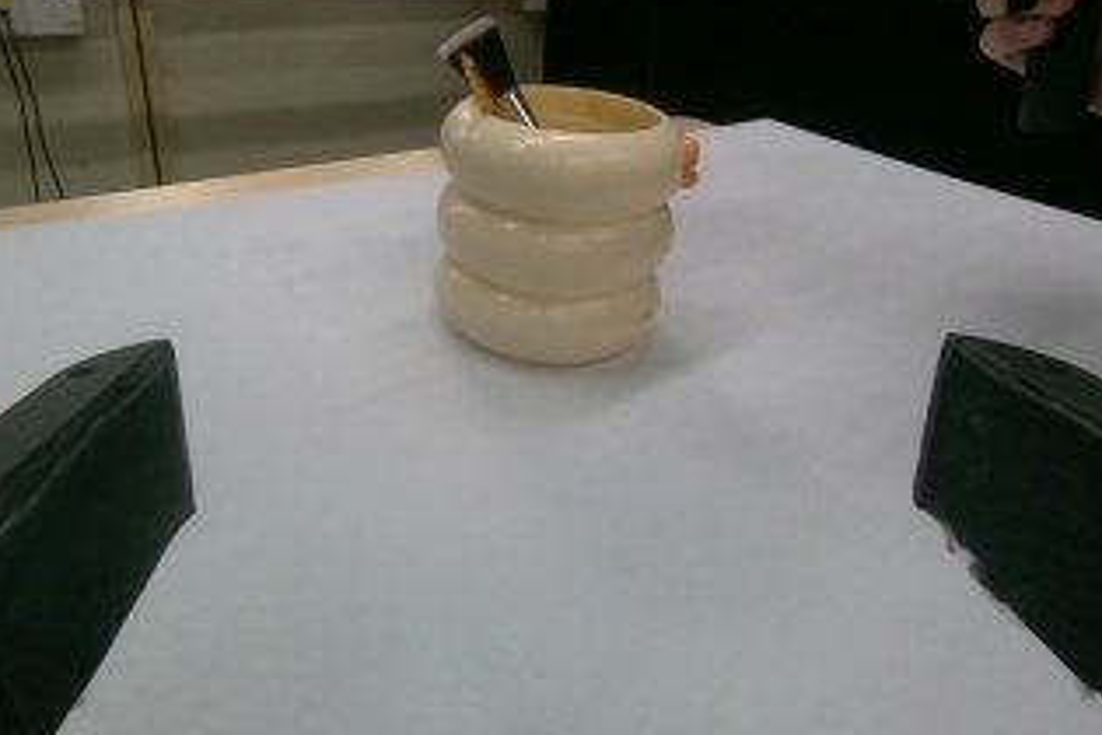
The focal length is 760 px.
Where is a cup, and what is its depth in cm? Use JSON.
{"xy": [554, 211], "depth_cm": 28.4}
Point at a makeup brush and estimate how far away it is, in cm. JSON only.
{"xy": [477, 43], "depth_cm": 29.6}
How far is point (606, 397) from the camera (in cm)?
30.6
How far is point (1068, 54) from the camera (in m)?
0.325
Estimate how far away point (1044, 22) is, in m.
0.322
